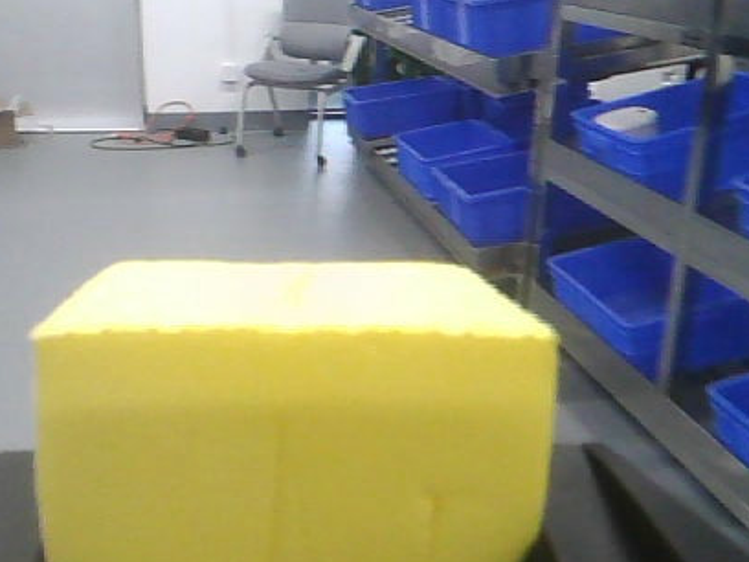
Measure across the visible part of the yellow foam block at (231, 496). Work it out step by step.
True span ≈ 4.8 cm
Opposite edges: (39, 496), (546, 496)
Span in pixels = 546 - 39 = 507 px
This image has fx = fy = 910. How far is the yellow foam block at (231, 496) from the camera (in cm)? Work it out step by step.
Depth = focal length * true span / span in pixels = 910 * 4.8 / 507 = 8.6 cm
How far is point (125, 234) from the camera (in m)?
3.361
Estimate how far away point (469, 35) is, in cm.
251.0
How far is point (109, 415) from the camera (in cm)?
8.0
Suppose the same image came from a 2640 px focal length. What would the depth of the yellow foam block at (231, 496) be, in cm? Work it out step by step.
Depth = focal length * true span / span in pixels = 2640 * 4.8 / 507 = 25.0 cm
